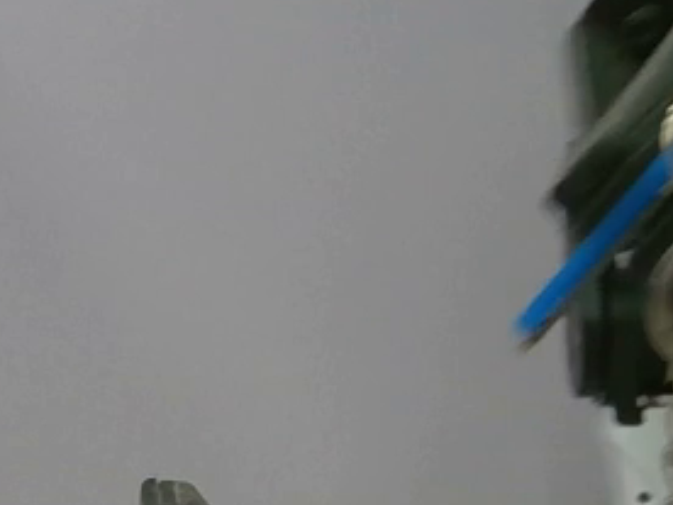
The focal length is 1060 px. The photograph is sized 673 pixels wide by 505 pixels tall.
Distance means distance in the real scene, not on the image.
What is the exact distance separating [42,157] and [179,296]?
5.48 inches

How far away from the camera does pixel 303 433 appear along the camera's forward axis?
792 millimetres

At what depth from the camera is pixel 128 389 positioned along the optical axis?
0.768 m

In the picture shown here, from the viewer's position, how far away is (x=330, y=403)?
2.596 ft

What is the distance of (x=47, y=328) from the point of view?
75.1cm

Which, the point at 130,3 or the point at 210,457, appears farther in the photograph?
the point at 210,457

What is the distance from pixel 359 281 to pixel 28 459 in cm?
28.0

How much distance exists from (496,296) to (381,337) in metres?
0.085

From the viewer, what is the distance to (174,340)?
2.516 feet

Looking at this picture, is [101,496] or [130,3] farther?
[101,496]

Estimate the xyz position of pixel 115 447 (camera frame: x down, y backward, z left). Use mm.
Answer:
(147, -773, 166)

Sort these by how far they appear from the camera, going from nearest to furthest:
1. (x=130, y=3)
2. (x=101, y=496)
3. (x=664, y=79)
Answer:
(x=664, y=79) → (x=130, y=3) → (x=101, y=496)

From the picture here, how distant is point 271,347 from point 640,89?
64.0 cm

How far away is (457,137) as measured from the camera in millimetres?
773

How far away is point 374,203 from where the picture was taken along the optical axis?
77.2 cm

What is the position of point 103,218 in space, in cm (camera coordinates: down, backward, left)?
(-2.5, -74.5, 16.7)

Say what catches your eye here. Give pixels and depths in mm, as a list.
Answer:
- blue key (627,213): 144 mm

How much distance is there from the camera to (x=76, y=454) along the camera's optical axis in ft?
2.527
